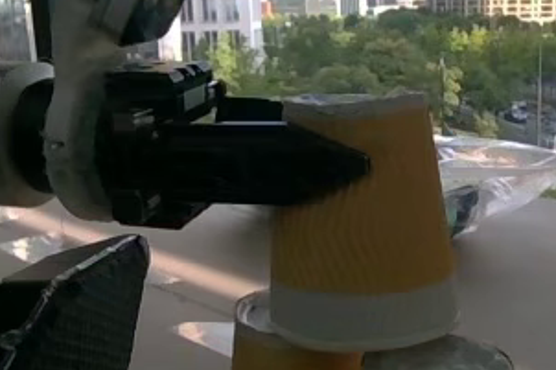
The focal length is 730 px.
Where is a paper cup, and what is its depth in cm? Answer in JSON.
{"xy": [363, 253], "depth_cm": 24.3}
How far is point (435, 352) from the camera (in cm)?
24.7
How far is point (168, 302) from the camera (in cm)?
49.7
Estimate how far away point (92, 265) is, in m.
0.084
